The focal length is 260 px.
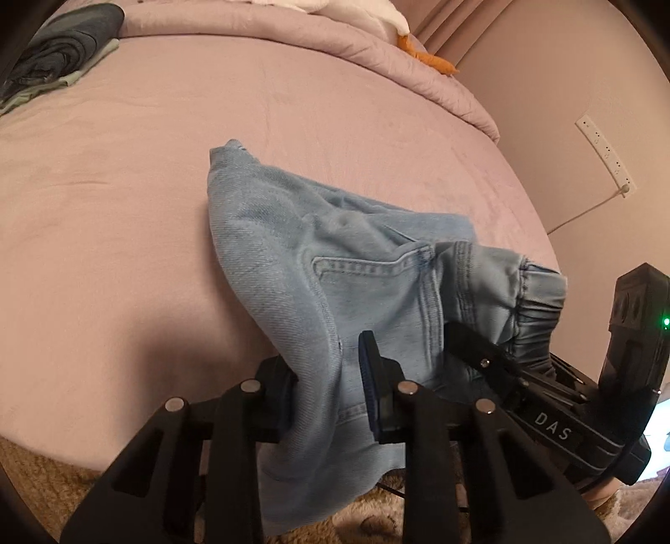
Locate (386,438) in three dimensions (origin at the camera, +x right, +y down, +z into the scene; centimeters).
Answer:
(1.5, 4.9, 6.4)

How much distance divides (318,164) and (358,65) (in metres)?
0.470

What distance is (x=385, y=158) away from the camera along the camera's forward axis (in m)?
0.316

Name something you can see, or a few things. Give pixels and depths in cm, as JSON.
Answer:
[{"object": "bed", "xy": [125, 201], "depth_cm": 14.6}, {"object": "pants", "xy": [335, 268], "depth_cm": 13.0}]

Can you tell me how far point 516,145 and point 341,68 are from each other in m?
1.091

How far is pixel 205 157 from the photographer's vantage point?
19.5cm

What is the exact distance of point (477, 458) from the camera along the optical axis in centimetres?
4.9

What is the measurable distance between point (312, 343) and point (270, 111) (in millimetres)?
287

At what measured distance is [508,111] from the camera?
94.4cm

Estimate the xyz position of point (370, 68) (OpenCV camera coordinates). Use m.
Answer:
(0.090, -0.517, 0.488)

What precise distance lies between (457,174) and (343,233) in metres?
0.383

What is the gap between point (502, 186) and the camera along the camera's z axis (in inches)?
20.62

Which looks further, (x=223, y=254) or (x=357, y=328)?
(x=357, y=328)

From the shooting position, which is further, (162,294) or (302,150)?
(302,150)

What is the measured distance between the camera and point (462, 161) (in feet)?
1.498

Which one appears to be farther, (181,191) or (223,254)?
(181,191)

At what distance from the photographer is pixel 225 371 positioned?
0.458ft

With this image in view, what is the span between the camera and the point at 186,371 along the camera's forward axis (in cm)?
12.9
